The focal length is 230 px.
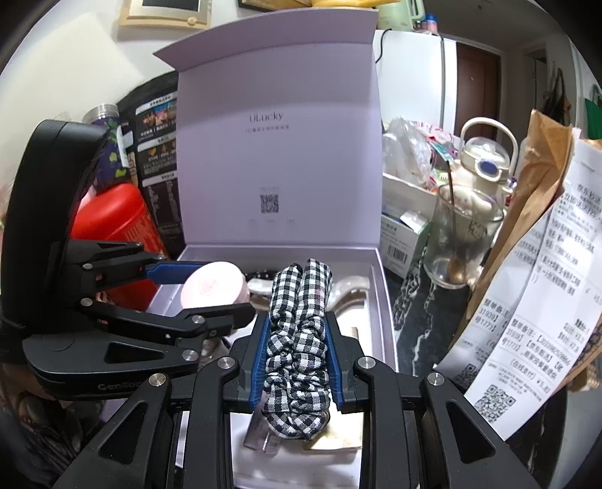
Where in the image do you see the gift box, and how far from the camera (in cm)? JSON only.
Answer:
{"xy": [278, 158], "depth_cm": 21.2}

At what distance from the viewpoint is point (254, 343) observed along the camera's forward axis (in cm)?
9.1

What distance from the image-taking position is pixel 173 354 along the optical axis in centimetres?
8.2

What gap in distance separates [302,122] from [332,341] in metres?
0.195

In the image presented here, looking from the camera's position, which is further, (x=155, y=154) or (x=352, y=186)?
(x=155, y=154)

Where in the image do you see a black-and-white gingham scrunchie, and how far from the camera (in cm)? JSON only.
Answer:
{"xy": [297, 331], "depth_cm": 10.5}

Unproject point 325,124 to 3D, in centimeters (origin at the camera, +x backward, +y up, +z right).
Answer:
(-19.4, 12.6, 2.8)

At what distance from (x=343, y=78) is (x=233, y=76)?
11.6 centimetres

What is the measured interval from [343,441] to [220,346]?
110mm

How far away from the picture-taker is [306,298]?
4.56 inches

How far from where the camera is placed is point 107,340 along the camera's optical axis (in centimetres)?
6.8

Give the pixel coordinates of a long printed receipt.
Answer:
(541,301)

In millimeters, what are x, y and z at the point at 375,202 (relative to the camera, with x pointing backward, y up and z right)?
(-213, 53, 77)

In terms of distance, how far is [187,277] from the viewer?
6.59 inches

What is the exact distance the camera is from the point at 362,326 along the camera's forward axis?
0.735 feet

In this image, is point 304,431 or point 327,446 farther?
point 327,446

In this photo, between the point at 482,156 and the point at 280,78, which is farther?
the point at 482,156

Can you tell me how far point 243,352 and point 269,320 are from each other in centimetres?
2.8

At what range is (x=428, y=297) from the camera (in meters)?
0.244

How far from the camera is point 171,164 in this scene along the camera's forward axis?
0.240m
